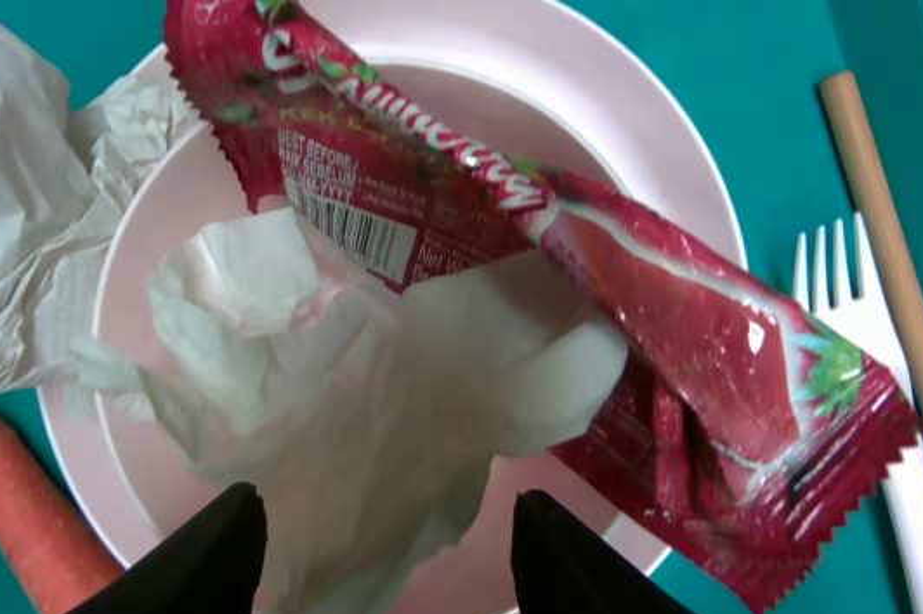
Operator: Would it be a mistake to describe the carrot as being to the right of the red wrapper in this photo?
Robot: yes
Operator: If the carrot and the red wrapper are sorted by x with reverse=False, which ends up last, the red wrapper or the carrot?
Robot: the red wrapper
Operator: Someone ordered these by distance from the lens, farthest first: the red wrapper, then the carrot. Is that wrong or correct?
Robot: wrong
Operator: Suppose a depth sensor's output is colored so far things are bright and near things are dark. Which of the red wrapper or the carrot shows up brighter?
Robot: the carrot
